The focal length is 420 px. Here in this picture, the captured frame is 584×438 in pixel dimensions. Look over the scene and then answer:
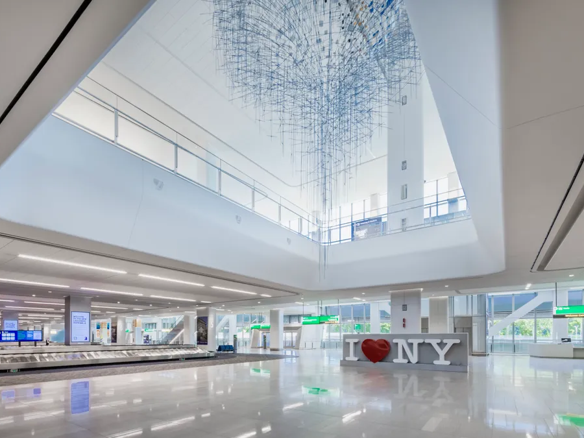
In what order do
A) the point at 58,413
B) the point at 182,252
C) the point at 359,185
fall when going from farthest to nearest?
the point at 359,185 > the point at 182,252 > the point at 58,413

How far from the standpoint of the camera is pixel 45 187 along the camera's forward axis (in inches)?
337

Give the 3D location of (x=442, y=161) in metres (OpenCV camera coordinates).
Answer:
(8.25, -3.17, 23.47)

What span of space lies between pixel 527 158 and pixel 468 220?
33.8ft

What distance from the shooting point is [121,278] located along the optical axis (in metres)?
16.5

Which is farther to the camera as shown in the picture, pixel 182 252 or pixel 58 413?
pixel 182 252

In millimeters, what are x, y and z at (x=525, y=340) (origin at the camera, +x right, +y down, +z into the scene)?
(16337, 8540, 30181)

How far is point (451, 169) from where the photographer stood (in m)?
24.5

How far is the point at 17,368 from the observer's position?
14612 mm

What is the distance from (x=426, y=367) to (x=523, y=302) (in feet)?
64.7

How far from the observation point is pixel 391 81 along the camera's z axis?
7682 mm

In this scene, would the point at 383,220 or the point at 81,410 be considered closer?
the point at 81,410

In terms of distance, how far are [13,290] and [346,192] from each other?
62.5ft

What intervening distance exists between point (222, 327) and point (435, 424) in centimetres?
4760

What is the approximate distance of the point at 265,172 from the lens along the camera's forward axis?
905 inches

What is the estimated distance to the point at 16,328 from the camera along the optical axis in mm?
28856

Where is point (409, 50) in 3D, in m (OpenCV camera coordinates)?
(1.96, -2.82, 7.16)

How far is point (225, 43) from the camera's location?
281 inches

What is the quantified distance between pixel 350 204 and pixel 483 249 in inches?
607

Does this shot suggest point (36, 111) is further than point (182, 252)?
No

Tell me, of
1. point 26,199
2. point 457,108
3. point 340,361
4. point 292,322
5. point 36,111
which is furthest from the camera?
point 292,322

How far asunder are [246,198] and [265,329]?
26567 mm

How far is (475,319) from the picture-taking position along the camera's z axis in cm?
2772
